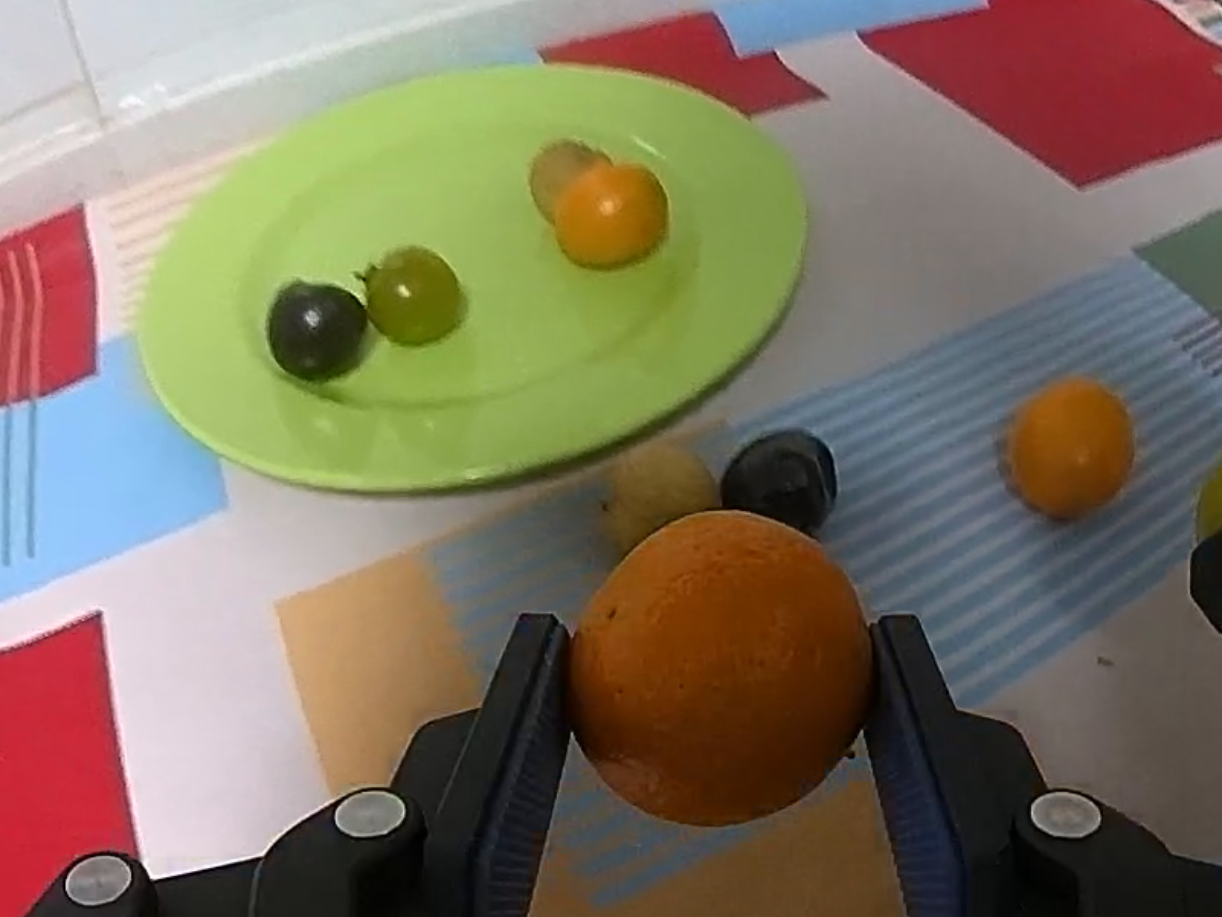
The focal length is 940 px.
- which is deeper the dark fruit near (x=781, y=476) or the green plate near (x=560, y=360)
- The green plate.
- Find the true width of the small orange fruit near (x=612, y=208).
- 35 millimetres.
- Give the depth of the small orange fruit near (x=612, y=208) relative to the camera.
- 275 millimetres.
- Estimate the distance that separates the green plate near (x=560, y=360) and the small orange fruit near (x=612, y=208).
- 50 millimetres.
